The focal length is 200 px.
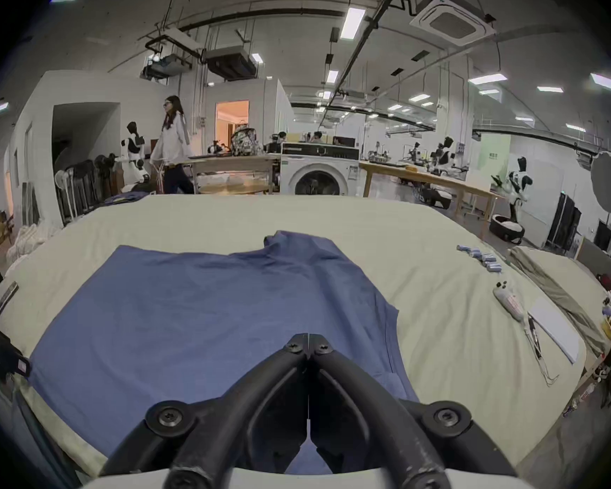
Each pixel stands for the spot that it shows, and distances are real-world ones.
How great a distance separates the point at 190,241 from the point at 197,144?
6.298 meters

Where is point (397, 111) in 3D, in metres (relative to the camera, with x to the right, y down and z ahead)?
(3.731, -5.440, 6.455)

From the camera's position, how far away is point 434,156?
400.1cm

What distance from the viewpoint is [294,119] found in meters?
7.186

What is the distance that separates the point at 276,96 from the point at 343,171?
5.436 metres

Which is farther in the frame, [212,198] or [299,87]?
[299,87]

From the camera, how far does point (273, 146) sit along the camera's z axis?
2.550 meters

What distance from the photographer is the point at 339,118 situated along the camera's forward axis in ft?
22.967

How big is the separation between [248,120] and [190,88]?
2.173 meters

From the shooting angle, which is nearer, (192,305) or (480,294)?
(192,305)

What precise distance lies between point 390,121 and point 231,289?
8.728 m

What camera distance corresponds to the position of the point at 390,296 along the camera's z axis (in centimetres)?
35.3

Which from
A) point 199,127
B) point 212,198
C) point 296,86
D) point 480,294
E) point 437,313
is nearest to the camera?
point 437,313

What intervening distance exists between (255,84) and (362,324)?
22.606 feet

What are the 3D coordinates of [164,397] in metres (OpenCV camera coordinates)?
(-0.174, 0.186, 0.155)

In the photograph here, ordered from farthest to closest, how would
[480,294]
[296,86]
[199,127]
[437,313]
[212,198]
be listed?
[296,86] → [199,127] → [212,198] → [480,294] → [437,313]

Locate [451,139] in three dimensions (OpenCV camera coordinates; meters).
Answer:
(2.987, -2.181, 3.037)

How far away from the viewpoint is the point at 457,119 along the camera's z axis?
4.202 meters

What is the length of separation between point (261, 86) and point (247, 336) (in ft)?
22.344

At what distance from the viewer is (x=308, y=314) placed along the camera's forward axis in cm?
31.5

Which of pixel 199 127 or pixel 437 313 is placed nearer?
pixel 437 313

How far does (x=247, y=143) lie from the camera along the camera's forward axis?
1502 millimetres

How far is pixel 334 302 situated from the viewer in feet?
1.088
